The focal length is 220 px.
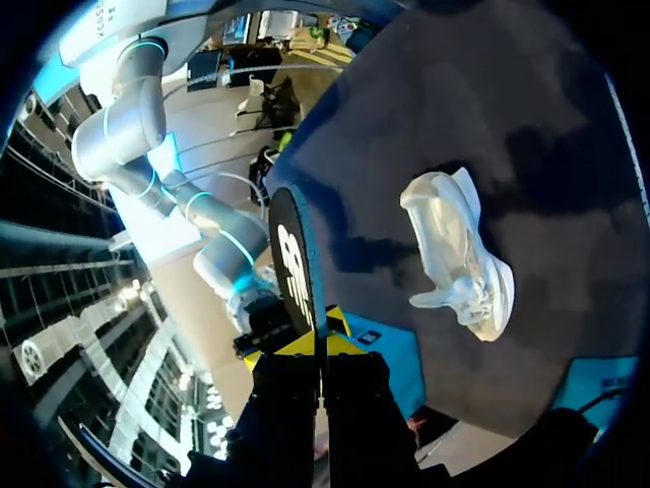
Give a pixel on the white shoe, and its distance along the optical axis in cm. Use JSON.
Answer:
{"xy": [457, 249], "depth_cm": 23.0}

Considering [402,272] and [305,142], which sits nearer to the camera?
[402,272]

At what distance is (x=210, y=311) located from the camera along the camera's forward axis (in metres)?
2.06

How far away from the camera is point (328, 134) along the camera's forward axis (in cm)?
49.2

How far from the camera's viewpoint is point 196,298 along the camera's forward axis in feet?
6.45

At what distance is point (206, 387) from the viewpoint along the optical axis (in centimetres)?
494.7

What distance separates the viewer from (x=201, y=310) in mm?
2005

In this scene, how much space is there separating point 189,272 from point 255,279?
6.280 feet

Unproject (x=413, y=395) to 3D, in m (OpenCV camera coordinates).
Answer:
(0.264, 0.426, 0.478)

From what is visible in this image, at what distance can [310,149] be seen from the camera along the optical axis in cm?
58.5

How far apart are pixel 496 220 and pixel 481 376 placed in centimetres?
34.8

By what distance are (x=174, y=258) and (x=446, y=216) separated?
2284 mm

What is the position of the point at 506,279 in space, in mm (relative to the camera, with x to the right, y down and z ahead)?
(273, 44, 232)

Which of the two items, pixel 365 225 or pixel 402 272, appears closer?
pixel 402 272

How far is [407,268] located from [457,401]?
419 millimetres

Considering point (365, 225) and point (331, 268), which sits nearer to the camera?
point (365, 225)

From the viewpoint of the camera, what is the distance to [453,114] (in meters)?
0.23

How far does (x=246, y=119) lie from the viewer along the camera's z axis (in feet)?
5.59
